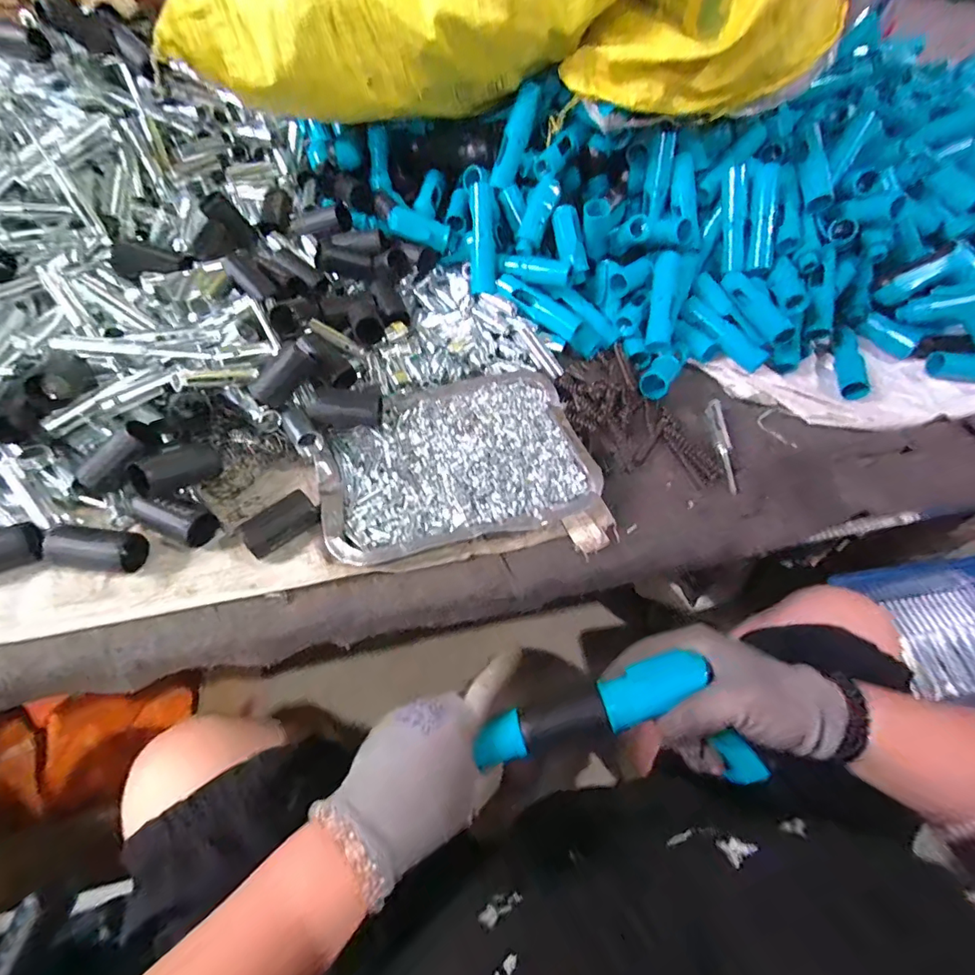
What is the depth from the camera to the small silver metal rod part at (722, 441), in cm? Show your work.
Opposite edges: (710, 400), (736, 495)
True span across the line of sight ≈ 10.5 cm
Apparent span = √((736 − 710)² + (495 − 400)²) = 98 px
Focal length ≈ 480 px
Distance = focal length × true span ÷ apparent span = 480 × 10.5 ÷ 98 = 51.4 cm
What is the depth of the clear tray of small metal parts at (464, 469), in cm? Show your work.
Opposite edges: (319, 489), (600, 469)
True span across the line of sight ≈ 27.3 cm
Apparent span = √((600 − 319)² + (489 − 469)²) = 282 px
Distance = focal length × true span ÷ apparent span = 480 × 27.3 ÷ 282 = 46.5 cm
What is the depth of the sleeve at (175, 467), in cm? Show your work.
Opposite edges: (132, 487), (220, 453)
True span across the line of sight ≈ 7.8 cm
Apparent span = √((220 − 132)² + (487 − 453)²) = 94 px
Distance = focal length × true span ÷ apparent span = 480 × 7.8 ÷ 94 = 39.8 cm
